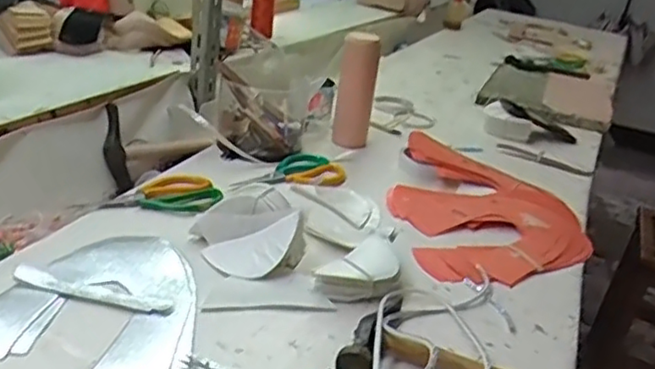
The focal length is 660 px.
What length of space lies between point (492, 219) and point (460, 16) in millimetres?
1534

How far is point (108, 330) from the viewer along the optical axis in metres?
0.63

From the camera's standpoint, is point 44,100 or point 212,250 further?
point 44,100

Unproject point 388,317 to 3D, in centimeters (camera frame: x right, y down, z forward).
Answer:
(6.3, 13.8, 68.3)

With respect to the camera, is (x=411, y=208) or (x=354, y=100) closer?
(x=411, y=208)

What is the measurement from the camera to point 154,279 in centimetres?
72.1

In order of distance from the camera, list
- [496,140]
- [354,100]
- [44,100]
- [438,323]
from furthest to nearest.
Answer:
[496,140] → [354,100] → [44,100] → [438,323]

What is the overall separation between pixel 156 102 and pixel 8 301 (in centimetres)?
50.3

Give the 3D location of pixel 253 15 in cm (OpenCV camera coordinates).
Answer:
(-15.7, -35.9, 139.8)

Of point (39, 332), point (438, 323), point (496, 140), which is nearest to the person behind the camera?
point (39, 332)

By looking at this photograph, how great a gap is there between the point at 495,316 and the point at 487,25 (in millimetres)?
1862

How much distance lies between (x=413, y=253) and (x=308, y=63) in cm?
86.0

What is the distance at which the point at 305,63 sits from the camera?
1610mm

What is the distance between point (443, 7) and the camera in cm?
237.3

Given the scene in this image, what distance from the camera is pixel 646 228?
1.60 meters

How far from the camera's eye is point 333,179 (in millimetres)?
1017

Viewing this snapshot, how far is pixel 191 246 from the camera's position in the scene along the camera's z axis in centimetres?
79.4

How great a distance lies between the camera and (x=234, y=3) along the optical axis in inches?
52.90

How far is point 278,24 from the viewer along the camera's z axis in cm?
155.1

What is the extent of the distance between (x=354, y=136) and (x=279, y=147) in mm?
152

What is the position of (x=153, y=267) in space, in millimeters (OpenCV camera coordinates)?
(-196, 93, 741)

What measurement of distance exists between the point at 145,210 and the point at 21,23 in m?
0.45

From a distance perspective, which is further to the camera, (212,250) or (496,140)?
(496,140)
